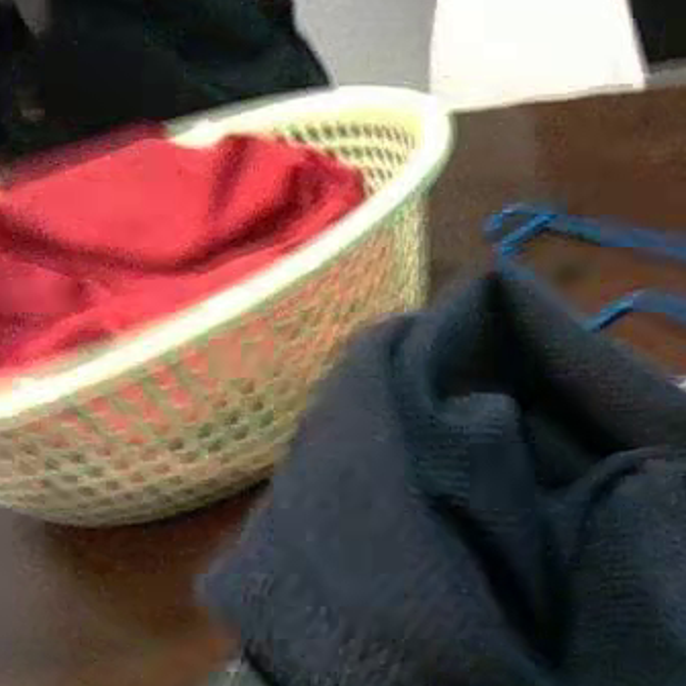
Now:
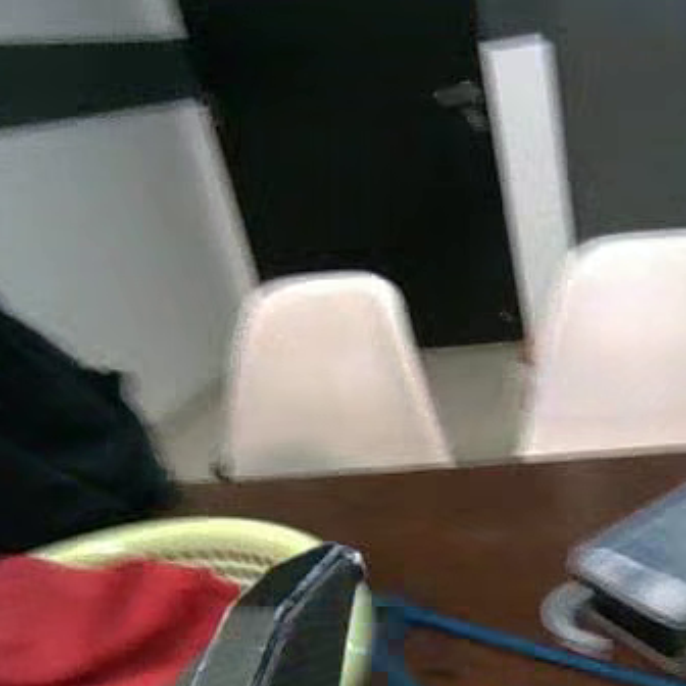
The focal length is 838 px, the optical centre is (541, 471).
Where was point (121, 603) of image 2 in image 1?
[231, 184]
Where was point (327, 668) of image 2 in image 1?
on the gripper
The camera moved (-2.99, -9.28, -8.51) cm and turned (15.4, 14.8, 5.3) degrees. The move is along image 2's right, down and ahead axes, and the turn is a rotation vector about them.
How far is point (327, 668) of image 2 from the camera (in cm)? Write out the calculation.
Same point in image 1: it moves with the camera, so can't triangulate
Depth by eye ≈ 9.6 cm
